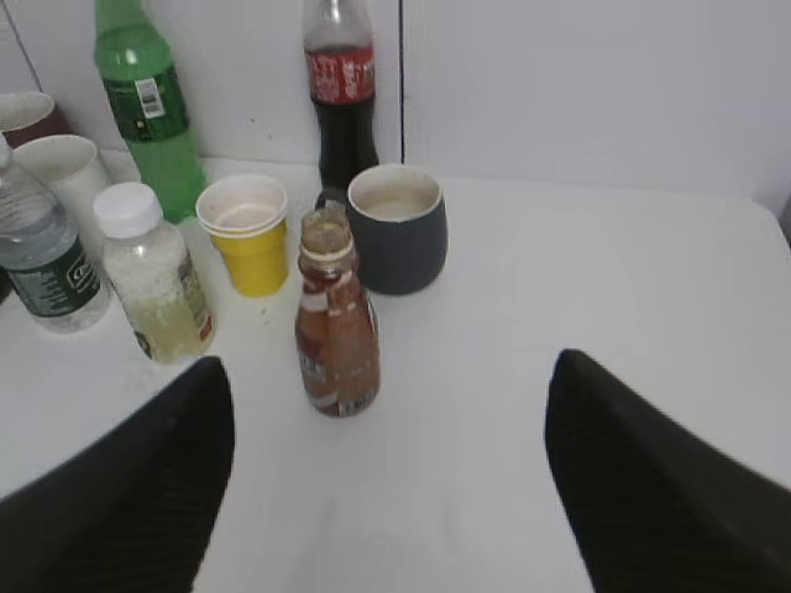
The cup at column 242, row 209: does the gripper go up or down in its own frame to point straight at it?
Go down.
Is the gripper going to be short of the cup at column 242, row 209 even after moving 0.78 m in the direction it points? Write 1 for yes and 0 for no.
0
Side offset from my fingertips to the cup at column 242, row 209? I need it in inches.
Approximately 4.7 in to the left.
